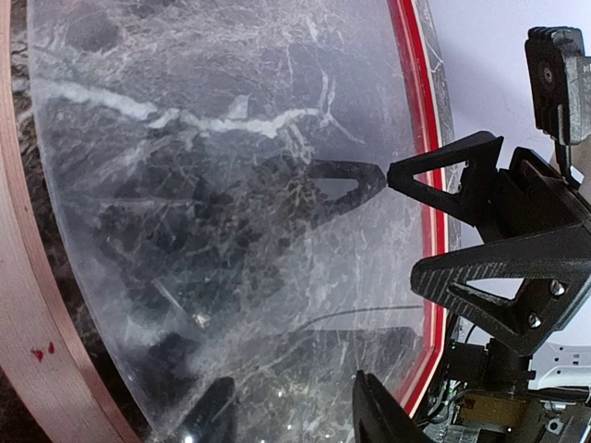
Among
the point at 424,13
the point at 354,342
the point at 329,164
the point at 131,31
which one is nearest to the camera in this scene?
the point at 131,31

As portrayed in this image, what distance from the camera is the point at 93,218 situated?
0.073 meters

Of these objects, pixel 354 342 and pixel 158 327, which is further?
pixel 354 342

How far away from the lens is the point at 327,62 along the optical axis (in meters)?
0.155

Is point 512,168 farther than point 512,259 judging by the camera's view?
Yes

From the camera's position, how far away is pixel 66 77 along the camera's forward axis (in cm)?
6.3

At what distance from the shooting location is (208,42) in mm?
97

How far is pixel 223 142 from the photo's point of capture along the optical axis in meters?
0.106

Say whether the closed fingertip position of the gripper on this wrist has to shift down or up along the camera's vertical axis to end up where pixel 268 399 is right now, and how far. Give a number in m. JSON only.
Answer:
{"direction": "down", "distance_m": 0.025}

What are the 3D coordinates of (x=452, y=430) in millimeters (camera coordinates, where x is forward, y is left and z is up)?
(632, -436, -548)

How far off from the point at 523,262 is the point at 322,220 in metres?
0.094

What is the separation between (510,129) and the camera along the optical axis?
1.445ft

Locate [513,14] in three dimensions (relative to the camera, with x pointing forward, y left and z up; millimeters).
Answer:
(361, -386, 356)

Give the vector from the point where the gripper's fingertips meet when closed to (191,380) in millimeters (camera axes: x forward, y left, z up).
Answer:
(4, 35, 0)

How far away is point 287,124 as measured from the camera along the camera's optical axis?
132 millimetres

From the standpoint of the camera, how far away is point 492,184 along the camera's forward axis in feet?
0.604

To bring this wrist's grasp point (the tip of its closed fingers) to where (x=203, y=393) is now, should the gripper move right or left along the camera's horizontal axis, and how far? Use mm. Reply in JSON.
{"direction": "left", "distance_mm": 33}

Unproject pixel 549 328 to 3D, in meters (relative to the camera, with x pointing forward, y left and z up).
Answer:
(0.103, -0.118, -0.047)

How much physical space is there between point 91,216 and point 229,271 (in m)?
0.052

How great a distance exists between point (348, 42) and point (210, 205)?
0.470 ft

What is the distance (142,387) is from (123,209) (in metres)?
0.055

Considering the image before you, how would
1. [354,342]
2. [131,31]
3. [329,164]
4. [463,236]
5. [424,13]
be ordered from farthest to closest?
[463,236], [424,13], [354,342], [329,164], [131,31]

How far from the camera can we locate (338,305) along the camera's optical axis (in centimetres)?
16.9

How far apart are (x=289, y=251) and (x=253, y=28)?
0.096 meters

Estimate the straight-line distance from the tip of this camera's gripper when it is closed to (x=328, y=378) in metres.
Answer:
0.084

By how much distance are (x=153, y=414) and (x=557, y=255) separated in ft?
0.514

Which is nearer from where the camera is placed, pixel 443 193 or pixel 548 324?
pixel 548 324
